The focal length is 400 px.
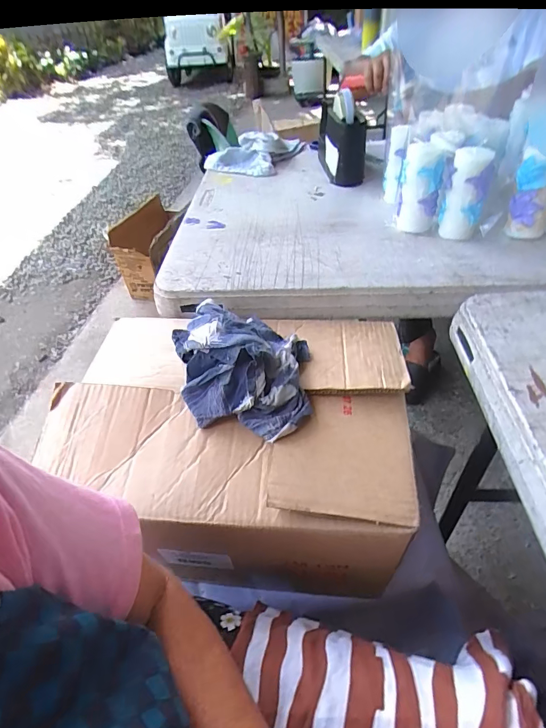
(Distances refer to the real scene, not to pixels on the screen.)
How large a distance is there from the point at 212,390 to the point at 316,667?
0.809 feet

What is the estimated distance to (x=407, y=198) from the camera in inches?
22.29

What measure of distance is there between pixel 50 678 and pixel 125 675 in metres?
0.044

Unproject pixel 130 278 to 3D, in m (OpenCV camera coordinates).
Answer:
(-0.685, -0.413, 1.918)

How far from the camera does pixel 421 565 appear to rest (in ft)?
1.635

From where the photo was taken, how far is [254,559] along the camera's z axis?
1.340ft

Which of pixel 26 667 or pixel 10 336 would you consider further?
pixel 10 336

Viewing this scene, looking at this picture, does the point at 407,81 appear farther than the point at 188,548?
Yes

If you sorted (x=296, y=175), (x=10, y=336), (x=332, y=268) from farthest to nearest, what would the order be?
(x=10, y=336)
(x=296, y=175)
(x=332, y=268)

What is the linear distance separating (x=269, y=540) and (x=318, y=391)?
0.492 feet

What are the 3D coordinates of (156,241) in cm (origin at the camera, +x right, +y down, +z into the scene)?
(-51.2, -53.5, 174.7)

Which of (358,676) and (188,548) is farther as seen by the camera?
(188,548)

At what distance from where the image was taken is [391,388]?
0.403 m

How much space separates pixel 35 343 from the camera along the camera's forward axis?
1.794 metres

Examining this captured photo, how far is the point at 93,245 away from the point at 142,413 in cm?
250.3

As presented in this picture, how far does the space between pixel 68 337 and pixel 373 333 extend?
5.613 ft

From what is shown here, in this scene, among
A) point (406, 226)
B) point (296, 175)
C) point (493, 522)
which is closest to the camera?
point (406, 226)

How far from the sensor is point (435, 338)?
4.494ft

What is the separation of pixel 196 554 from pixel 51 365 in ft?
5.086

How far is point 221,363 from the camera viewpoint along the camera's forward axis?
398mm

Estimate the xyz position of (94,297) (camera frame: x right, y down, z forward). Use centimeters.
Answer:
(-92.4, -34.7, 207.1)

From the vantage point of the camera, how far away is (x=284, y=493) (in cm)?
33.9

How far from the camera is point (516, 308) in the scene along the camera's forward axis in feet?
1.440
